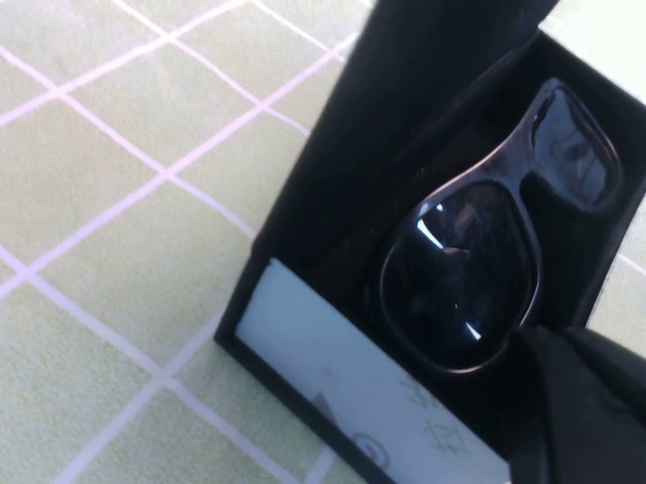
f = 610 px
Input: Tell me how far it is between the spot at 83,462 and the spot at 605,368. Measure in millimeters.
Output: ~100 mm
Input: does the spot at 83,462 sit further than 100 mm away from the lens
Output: Yes
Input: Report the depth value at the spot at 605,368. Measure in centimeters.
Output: ~8.5 cm
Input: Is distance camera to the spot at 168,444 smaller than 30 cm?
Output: Yes
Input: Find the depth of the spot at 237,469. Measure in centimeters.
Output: ~13.5 cm
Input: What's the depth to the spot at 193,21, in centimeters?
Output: ~22.6 cm
